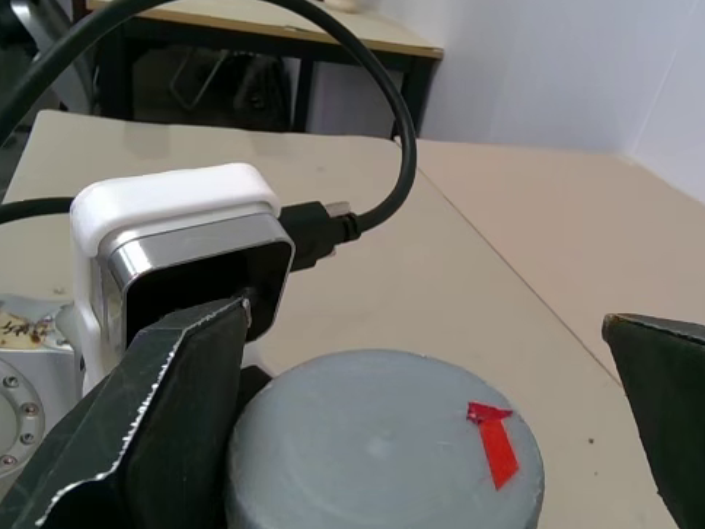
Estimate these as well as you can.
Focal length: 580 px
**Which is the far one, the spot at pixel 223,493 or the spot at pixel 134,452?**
That would be the spot at pixel 223,493.

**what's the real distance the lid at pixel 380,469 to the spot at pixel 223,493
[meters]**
Straight line: 0.022 meters.

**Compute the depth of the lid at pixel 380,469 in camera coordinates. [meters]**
0.078 meters, roughly.

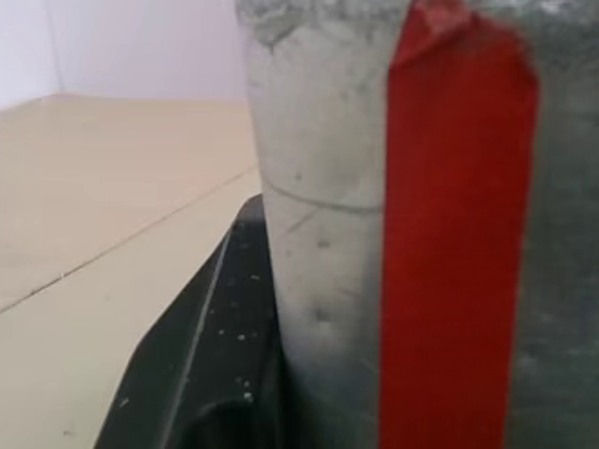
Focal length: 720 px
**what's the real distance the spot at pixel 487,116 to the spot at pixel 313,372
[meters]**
Straight line: 0.027 meters.

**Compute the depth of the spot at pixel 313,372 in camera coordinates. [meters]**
0.064 meters, roughly.

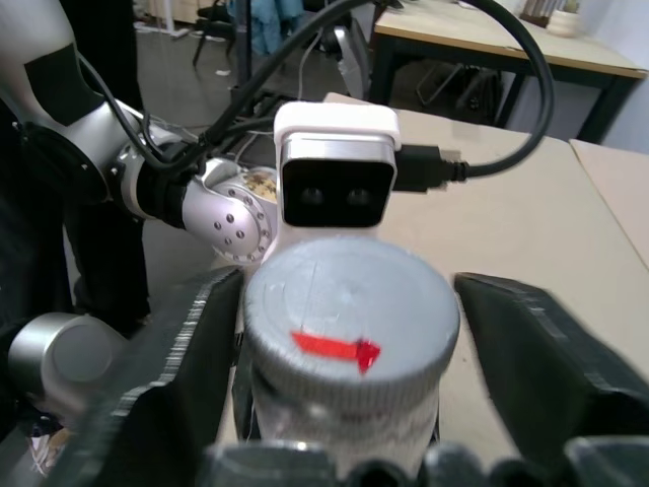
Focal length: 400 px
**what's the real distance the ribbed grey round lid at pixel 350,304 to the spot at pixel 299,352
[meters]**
Straight line: 0.014 meters.

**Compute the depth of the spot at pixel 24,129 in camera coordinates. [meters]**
0.254 meters, roughly.

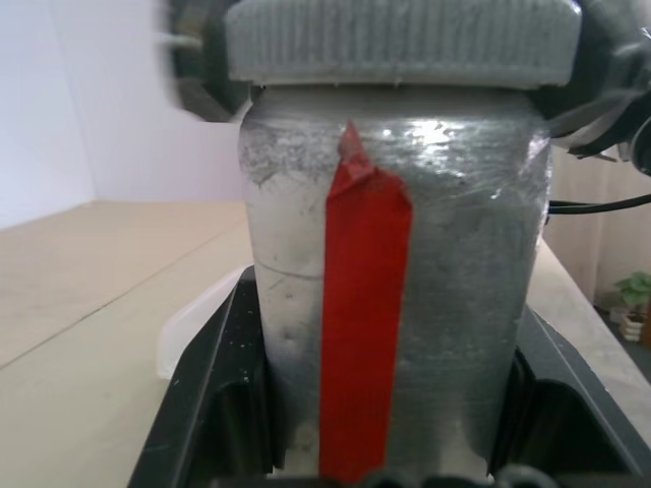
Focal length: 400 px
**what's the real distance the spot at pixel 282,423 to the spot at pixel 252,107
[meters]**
Straight line: 0.051 meters.

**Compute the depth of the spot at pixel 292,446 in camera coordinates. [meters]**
0.065 meters, roughly.

